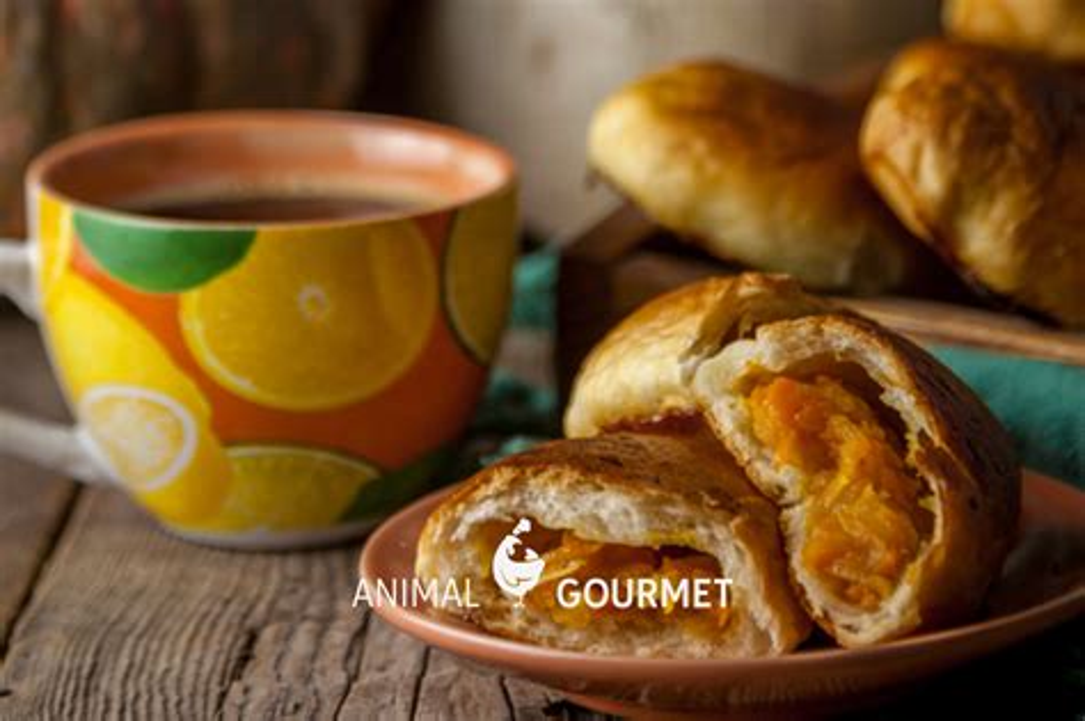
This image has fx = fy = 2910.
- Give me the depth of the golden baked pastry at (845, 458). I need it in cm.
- 52.4 cm
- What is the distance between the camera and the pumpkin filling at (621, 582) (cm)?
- 52.5 cm
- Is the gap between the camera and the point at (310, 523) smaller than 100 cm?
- yes
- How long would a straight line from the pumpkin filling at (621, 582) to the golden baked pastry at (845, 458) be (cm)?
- 4.6 cm
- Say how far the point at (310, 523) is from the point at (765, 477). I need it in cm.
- 15.7 cm
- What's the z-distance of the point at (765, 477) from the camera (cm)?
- 52.8 cm
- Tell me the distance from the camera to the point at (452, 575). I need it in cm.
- 53.2 cm
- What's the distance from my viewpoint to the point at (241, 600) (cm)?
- 63.1 cm
